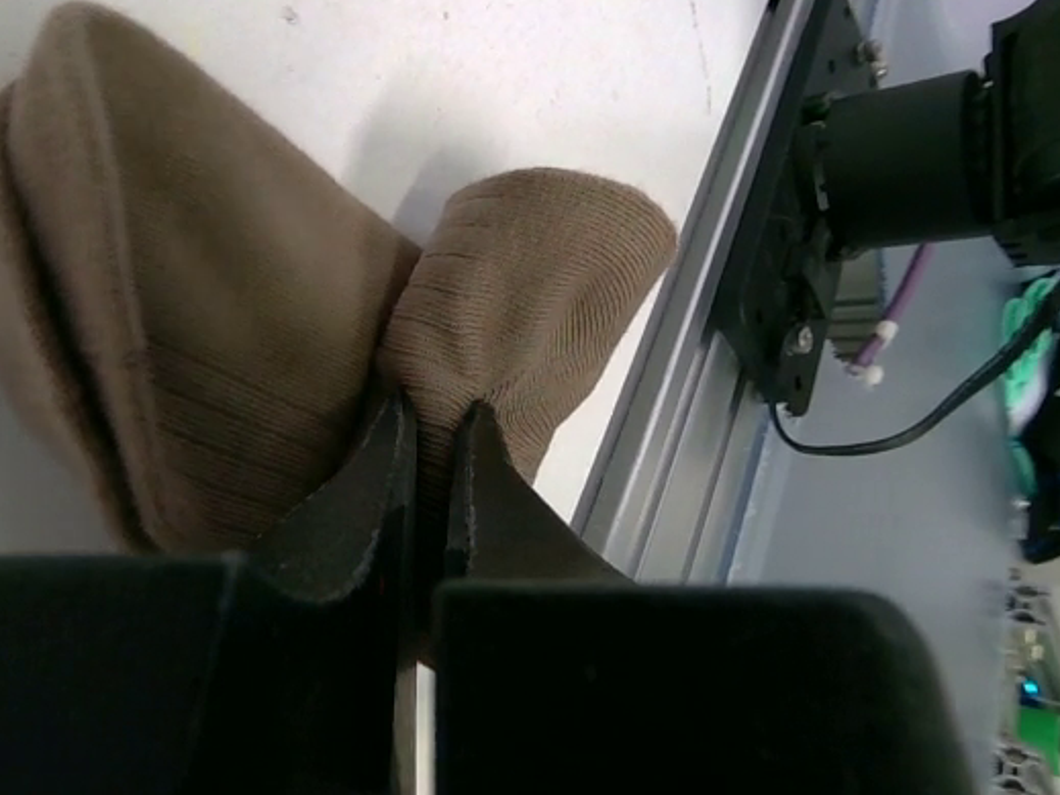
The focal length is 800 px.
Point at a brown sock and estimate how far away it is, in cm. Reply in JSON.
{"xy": [184, 291], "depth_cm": 12.4}
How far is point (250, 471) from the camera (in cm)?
13.2
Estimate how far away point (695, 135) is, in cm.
27.8
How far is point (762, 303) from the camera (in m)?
0.283
